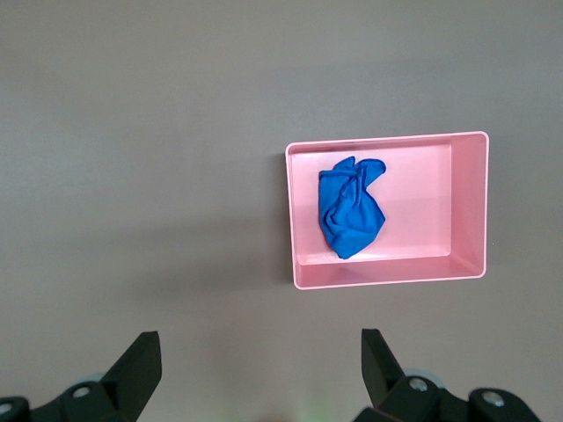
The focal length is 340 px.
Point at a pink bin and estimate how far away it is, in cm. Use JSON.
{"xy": [431, 191], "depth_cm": 63.9}
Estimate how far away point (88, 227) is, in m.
0.653
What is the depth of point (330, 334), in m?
0.684
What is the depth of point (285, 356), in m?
0.692
